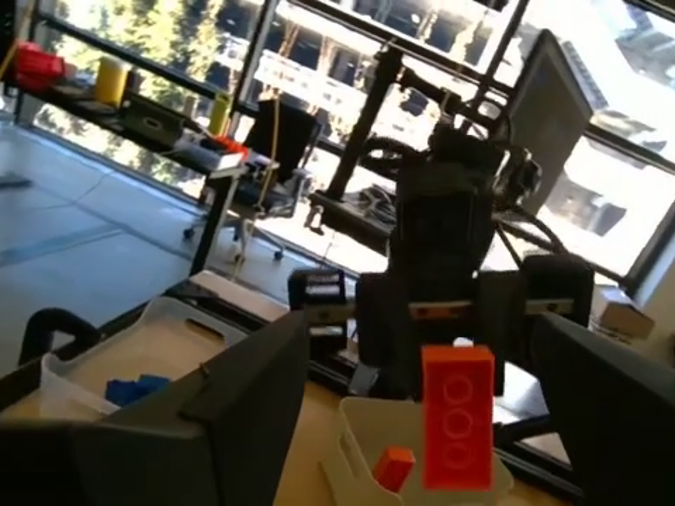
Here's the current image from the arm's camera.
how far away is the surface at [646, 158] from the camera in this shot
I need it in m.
Roughly 3.070 m.
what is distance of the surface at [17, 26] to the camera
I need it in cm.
About 182.4 cm from the camera.
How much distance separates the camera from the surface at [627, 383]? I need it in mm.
Depth: 66 mm.
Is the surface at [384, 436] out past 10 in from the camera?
yes
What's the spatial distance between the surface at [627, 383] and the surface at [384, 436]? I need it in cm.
Approximately 54.6 cm.
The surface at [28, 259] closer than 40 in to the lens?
no
